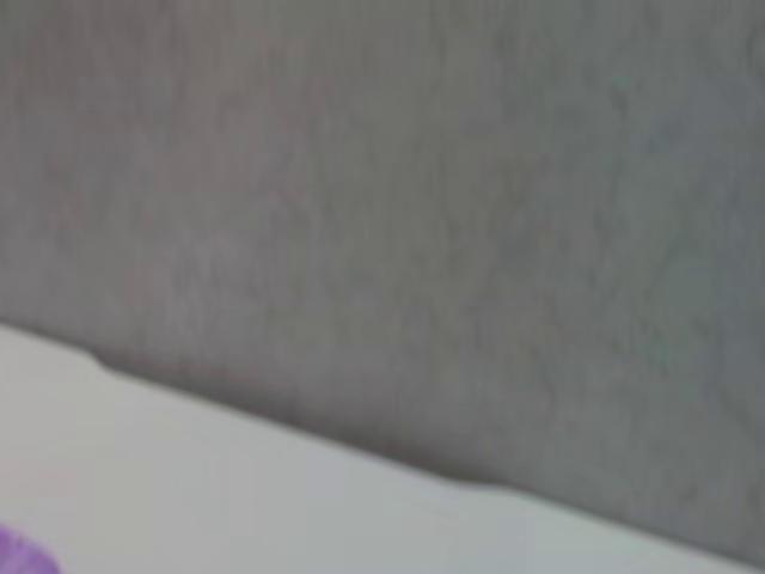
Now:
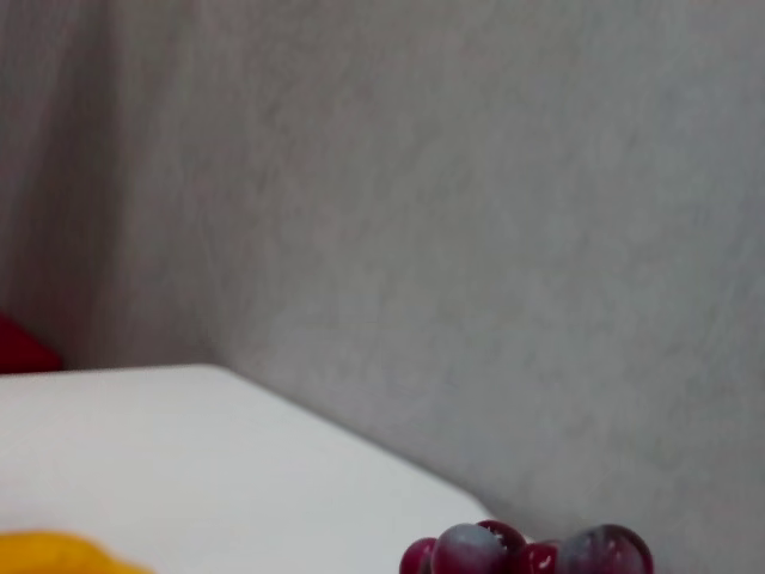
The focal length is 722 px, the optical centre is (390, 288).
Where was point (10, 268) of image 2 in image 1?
out of view
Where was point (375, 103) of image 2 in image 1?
out of view
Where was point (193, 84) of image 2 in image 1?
out of view
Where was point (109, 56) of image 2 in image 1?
out of view
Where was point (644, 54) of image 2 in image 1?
out of view
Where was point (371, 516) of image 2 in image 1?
out of view
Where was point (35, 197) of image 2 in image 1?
out of view
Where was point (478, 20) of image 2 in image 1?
out of view
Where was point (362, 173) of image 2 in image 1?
out of view
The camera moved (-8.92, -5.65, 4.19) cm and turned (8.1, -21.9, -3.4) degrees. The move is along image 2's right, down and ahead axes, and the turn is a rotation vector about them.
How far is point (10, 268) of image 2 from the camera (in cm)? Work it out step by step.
In image 1: out of view, so can't triangulate
Depth ≈ 138.4 cm
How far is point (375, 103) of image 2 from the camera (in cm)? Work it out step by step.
In image 1: out of view, so can't triangulate
Depth ≈ 75.9 cm
